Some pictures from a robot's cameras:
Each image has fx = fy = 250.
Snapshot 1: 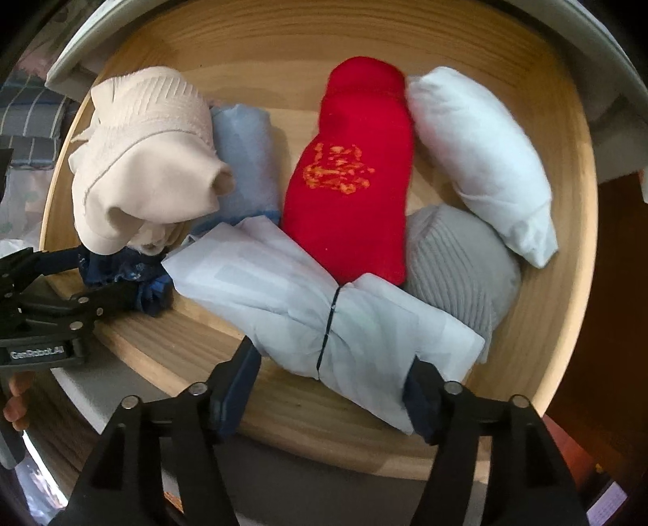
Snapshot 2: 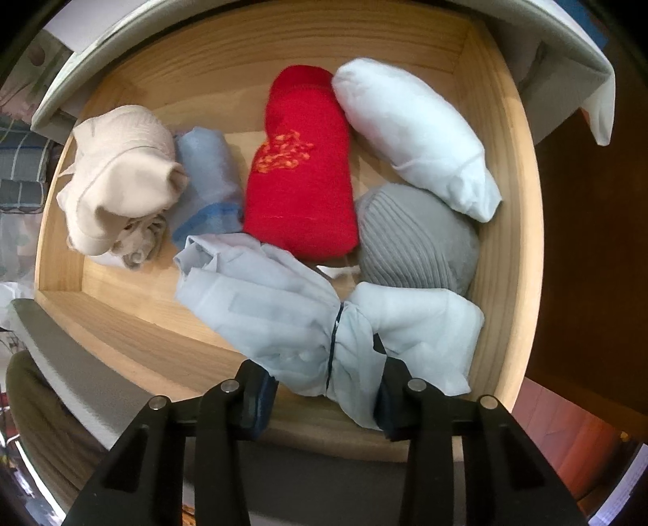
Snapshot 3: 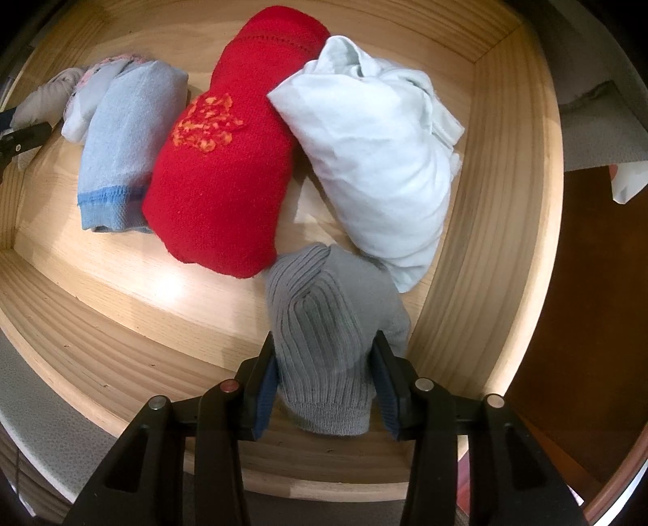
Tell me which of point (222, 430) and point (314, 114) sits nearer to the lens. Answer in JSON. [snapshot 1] {"answer": "point (222, 430)"}
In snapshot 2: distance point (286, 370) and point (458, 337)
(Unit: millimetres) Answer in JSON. {"answer_mm": 84}
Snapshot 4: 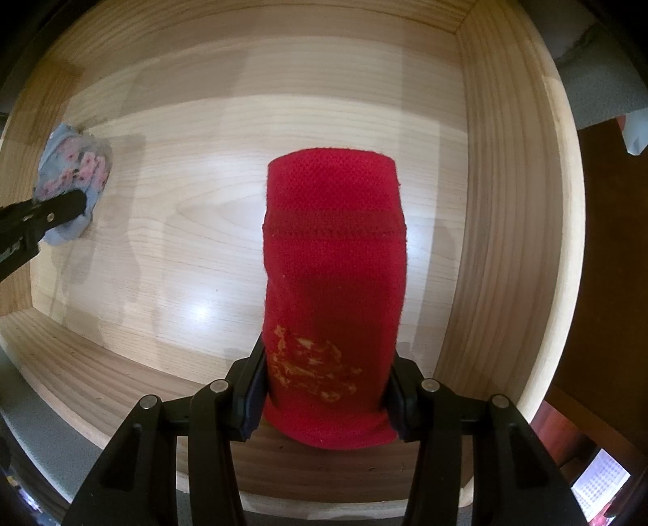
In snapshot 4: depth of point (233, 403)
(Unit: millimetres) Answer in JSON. {"answer_mm": 70}
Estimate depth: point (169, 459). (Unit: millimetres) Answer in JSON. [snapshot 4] {"answer_mm": 49}
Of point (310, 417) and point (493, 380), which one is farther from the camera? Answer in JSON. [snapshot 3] {"answer": "point (310, 417)"}
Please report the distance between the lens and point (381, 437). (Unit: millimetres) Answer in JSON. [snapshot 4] {"answer_mm": 88}
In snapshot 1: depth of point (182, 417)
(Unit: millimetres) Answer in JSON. {"answer_mm": 60}
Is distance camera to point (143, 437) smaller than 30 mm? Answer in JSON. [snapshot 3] {"answer": false}
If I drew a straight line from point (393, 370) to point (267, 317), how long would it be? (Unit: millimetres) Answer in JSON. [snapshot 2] {"answer_mm": 52}
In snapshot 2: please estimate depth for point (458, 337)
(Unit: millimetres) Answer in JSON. {"answer_mm": 109}
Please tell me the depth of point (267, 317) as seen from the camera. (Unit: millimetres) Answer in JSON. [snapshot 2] {"answer_mm": 89}
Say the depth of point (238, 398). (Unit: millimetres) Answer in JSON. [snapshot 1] {"answer_mm": 79}
